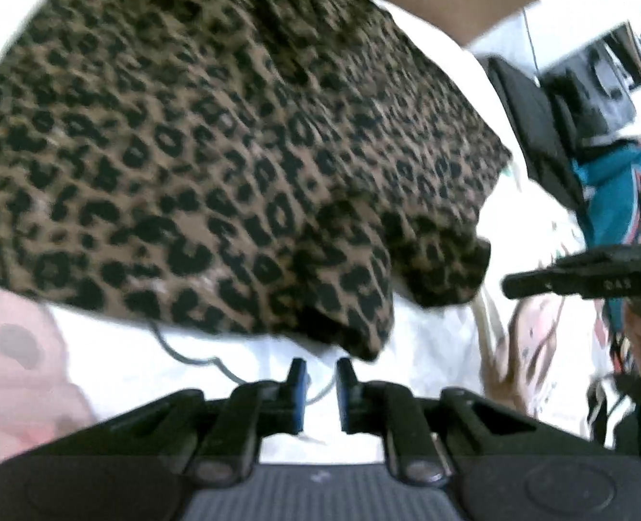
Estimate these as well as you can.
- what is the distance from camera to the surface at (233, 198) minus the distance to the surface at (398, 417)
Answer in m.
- 0.15 metres
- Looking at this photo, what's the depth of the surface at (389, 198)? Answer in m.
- 0.30 metres
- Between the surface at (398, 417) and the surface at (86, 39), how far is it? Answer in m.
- 0.33 metres
